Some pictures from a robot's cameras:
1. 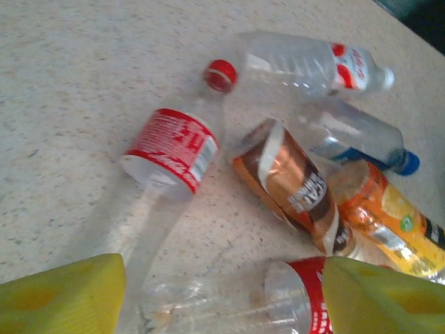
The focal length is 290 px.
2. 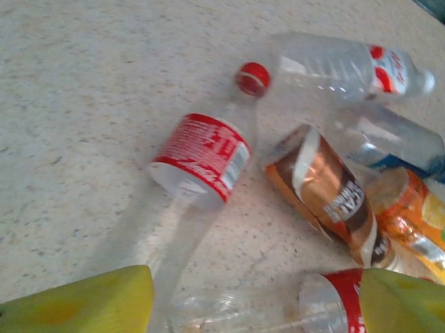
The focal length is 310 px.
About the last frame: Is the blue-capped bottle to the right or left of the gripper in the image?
right
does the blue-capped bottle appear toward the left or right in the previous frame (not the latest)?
right
